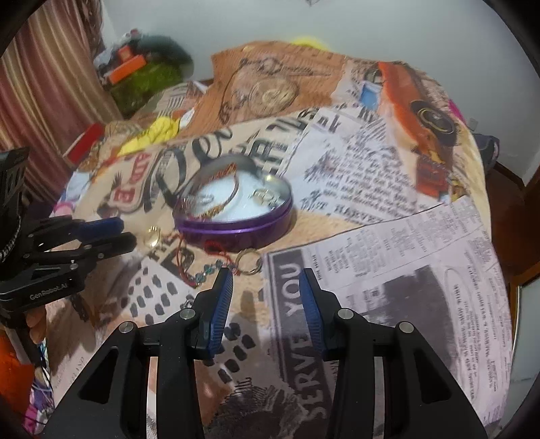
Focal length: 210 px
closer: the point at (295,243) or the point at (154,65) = point at (295,243)
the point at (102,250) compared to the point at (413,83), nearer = point at (102,250)
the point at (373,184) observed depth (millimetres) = 194
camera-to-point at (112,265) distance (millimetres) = 170
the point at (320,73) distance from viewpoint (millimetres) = 412
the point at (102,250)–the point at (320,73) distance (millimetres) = 560
